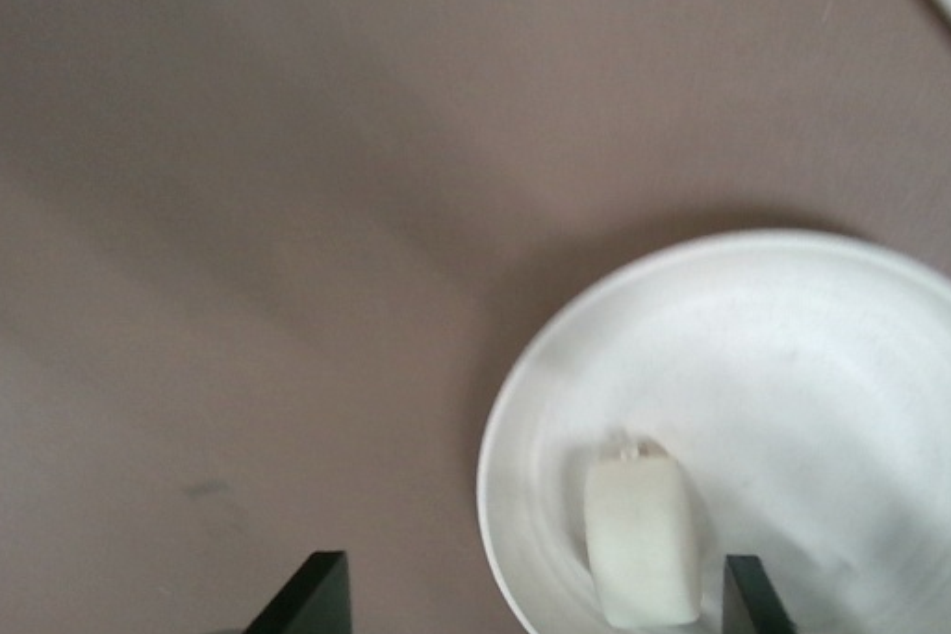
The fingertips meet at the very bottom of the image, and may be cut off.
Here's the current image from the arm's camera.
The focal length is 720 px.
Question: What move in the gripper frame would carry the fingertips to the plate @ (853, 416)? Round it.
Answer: Right by 11 cm, up by 2 cm and forward by 10 cm.

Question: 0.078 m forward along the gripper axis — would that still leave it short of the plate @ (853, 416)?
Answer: Yes.

